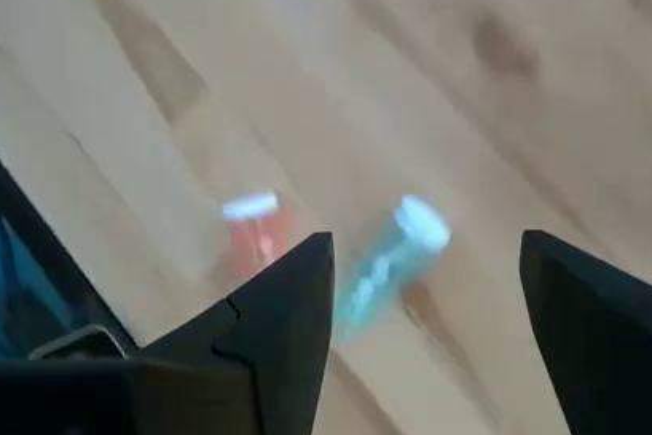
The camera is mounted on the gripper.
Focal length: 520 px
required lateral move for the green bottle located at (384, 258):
Left
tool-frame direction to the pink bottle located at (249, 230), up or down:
Down
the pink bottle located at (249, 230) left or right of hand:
Left
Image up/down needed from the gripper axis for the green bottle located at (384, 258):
Down
